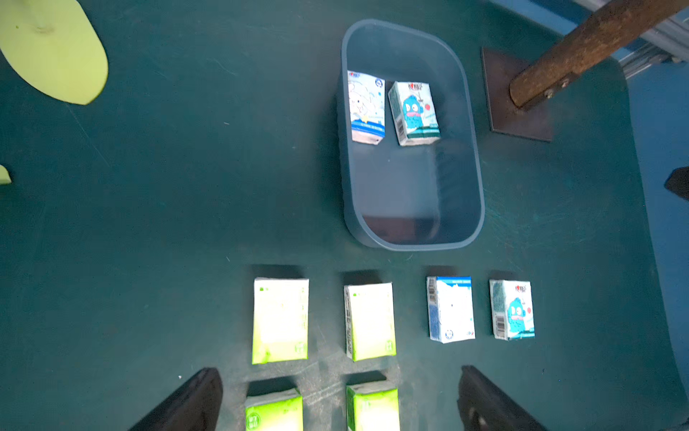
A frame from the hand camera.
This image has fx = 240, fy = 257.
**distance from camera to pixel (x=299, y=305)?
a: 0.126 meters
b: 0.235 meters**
b

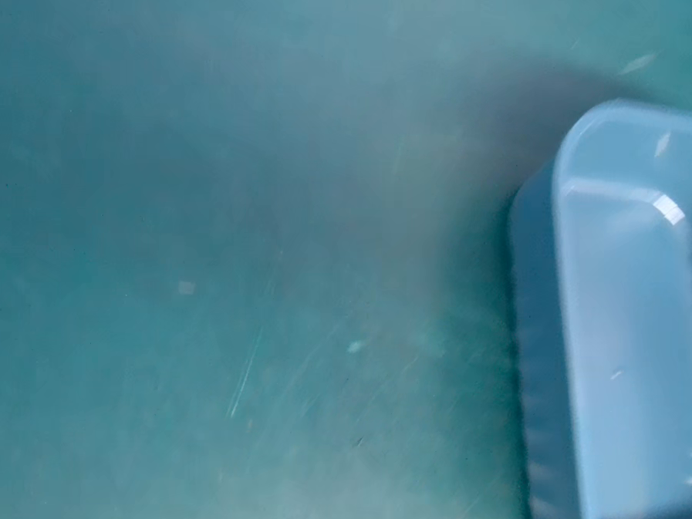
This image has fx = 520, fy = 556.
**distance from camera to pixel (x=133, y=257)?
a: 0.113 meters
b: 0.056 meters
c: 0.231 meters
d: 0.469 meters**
c

